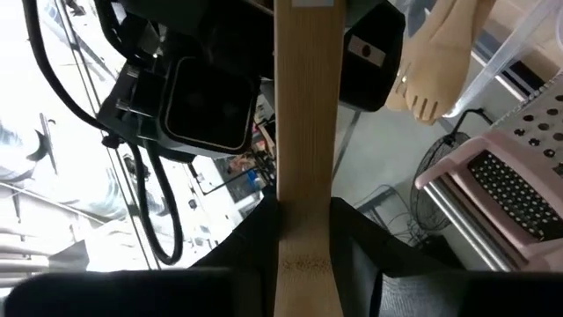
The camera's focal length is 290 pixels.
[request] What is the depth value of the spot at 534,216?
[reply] Its depth is about 0.27m.
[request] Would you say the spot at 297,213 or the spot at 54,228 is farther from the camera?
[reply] Farther: the spot at 54,228
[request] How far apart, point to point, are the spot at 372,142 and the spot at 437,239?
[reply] Estimated: 1.10m.
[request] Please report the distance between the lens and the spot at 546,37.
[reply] About 0.34m.
